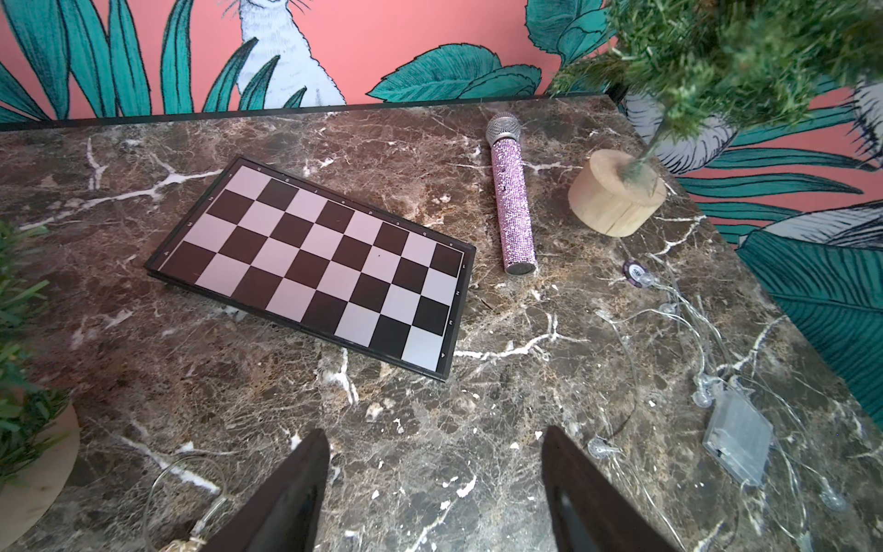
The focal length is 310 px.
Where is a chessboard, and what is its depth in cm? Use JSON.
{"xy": [280, 248], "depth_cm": 30.1}
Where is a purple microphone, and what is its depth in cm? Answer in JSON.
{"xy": [504, 129], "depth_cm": 44.3}
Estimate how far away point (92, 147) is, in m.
0.332
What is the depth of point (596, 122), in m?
0.587
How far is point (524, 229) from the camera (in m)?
0.371
